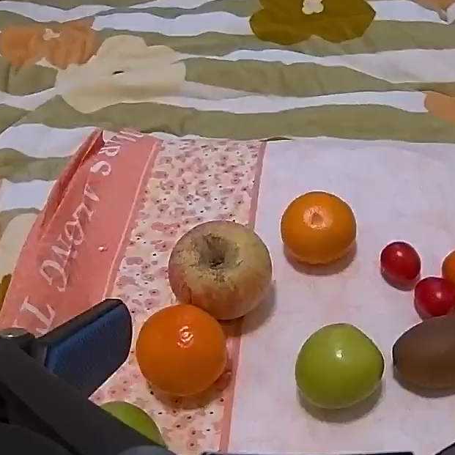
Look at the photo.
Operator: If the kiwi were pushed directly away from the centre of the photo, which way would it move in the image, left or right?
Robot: right
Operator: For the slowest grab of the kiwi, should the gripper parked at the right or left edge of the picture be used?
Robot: left
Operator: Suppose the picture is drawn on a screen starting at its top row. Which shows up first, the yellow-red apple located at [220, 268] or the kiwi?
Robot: the yellow-red apple
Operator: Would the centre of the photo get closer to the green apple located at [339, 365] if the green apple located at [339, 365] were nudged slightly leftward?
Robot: yes
